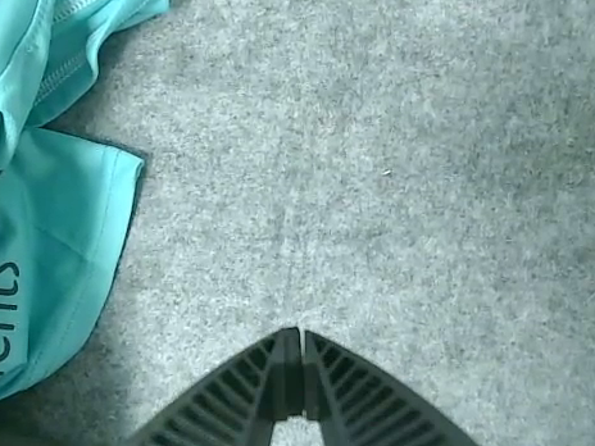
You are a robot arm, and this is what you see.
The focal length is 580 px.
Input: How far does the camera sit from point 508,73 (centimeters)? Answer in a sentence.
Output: The distance from the camera to point 508,73 is 22.3 centimeters.
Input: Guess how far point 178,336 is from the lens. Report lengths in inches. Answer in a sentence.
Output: From the lens, point 178,336 is about 9.7 inches away.
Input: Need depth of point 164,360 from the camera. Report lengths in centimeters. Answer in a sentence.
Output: Relative to the camera, point 164,360 sits at a depth of 24.7 centimeters.
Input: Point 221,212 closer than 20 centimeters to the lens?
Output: No
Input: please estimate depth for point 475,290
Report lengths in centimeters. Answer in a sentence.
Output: Seen from the camera, point 475,290 lies at a depth of 23.5 centimeters.
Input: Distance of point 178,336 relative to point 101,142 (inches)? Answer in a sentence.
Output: distance from point 101,142 to point 178,336 is roughly 3.3 inches
